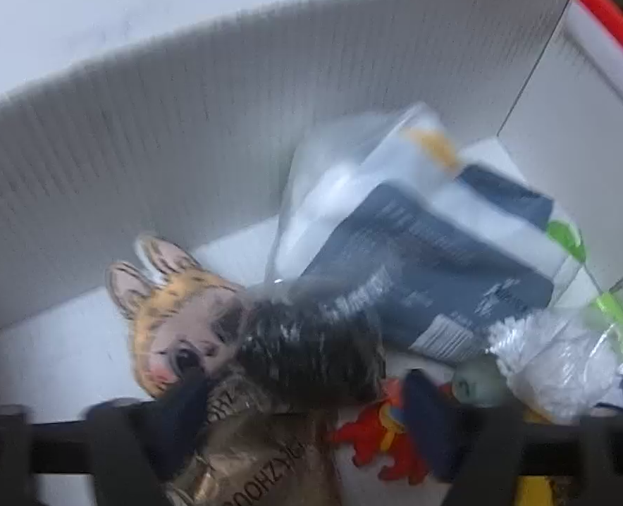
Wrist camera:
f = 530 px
Input: how far away is pixel (485, 423) from the camera in this shot
Output: 9.7 centimeters
Input: how far away is pixel (8, 122) from the camera in this shot
Output: 12.0 centimeters
Input: how far away is pixel (363, 488) from the camera in this shot
Output: 18.3 centimeters
Input: how far away is pixel (523, 175) from the camera in this shot
Output: 25.6 centimeters
Input: how far away is pixel (604, 71) from the camera in this shot
Output: 17.9 centimeters
